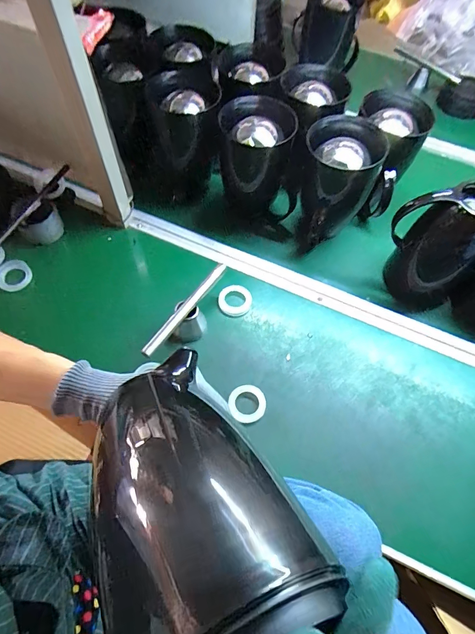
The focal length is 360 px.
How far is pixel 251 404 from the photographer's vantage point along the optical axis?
54.2 cm

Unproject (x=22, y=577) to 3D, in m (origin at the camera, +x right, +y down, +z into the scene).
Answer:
(-0.198, 0.240, 0.316)

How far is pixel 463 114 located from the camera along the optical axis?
99.5 centimetres

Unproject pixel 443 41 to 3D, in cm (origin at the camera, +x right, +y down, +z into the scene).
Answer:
(82.5, -109.3, 148.2)

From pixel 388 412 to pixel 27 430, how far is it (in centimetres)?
62.1

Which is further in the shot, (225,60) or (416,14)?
(416,14)

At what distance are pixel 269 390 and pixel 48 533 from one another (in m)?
0.338

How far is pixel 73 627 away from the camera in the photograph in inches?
12.68

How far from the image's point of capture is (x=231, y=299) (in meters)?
0.633

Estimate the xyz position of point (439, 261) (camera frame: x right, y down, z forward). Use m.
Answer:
(0.339, -0.092, 0.600)

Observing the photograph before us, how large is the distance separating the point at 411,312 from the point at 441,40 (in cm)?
144.9

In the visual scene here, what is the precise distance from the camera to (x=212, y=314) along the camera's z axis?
2.047ft

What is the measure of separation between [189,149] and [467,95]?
776 mm

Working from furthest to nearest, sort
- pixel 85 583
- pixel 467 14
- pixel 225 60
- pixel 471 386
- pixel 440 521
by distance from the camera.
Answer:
1. pixel 467 14
2. pixel 225 60
3. pixel 471 386
4. pixel 440 521
5. pixel 85 583

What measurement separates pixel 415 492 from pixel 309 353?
0.256 metres

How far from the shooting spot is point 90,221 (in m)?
0.714

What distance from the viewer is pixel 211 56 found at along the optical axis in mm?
718

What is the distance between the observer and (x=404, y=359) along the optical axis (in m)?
0.601

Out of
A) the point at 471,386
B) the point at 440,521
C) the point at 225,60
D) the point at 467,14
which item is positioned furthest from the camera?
the point at 467,14

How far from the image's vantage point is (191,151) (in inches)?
30.32

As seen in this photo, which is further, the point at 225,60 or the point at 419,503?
the point at 225,60

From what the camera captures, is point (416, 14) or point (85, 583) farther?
point (416, 14)

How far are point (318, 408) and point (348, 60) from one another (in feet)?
3.136
